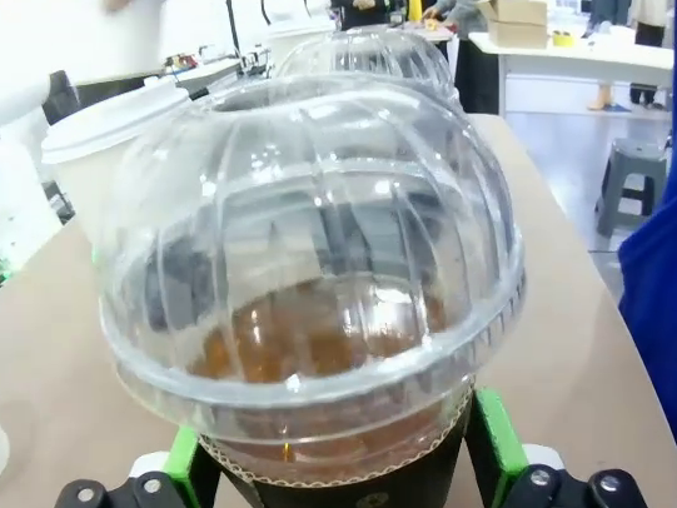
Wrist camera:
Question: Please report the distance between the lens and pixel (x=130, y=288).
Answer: About 0.072 meters from the camera.

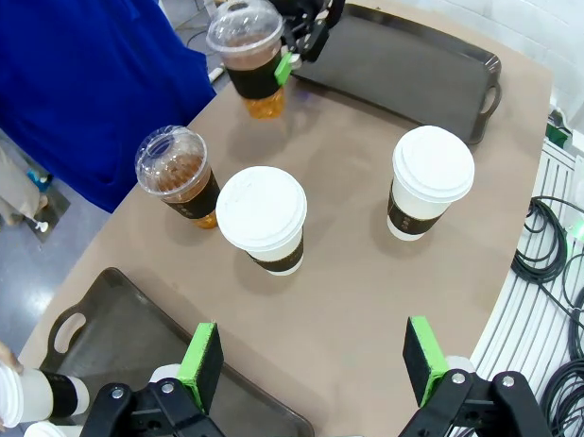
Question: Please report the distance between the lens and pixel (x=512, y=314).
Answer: About 0.531 meters from the camera.

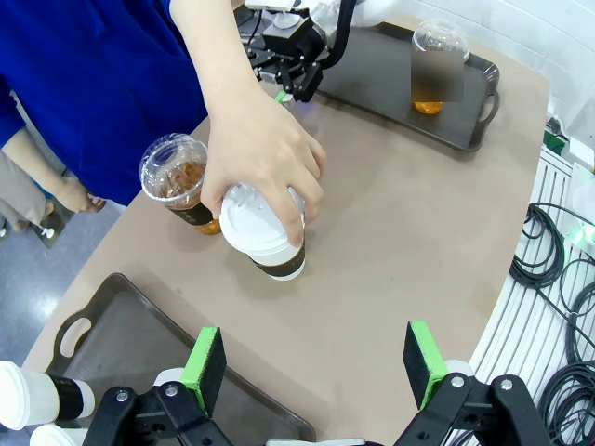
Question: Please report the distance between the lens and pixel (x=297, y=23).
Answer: About 0.427 meters from the camera.

